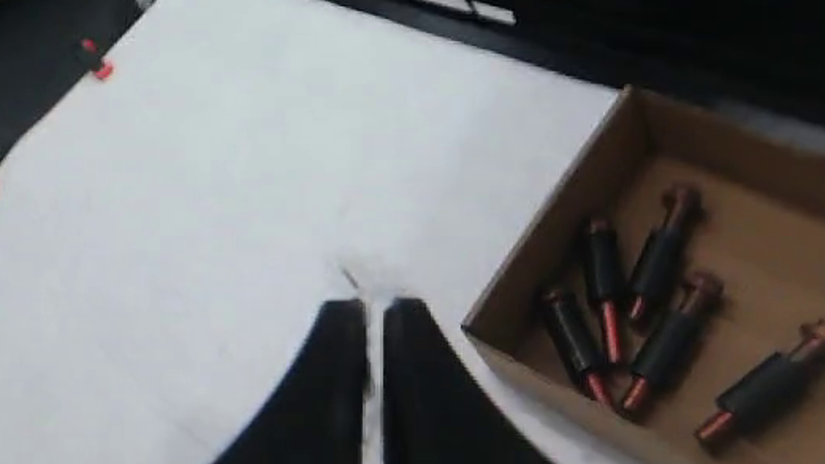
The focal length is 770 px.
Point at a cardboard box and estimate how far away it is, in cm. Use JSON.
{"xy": [759, 235], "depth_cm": 36.9}
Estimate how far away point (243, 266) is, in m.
0.48
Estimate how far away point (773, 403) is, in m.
0.32
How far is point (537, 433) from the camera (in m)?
0.36
